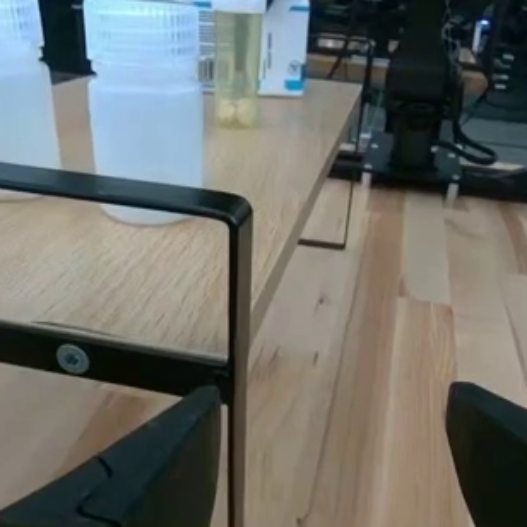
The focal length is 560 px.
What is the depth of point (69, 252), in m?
0.154
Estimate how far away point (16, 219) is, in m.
0.169
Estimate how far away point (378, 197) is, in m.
0.665
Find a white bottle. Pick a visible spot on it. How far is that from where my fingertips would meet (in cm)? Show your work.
Where the fingertips would meet: at (333, 411), depth ~ 11.0 cm
White bottle: at (142, 33), depth ~ 14.4 cm
Ahead = object depth - fingertip depth = 14.4 - 11.0 = 3.4 cm
Right of the fingertips ~ -4.6 cm
Down from the fingertips ~ -9.2 cm
Straight-line distance = sqrt(ahead**2 + right**2 + down**2) = sqrt(3.4**2 + (-4.6)**2 + (-9.2)**2) = 10.8 cm
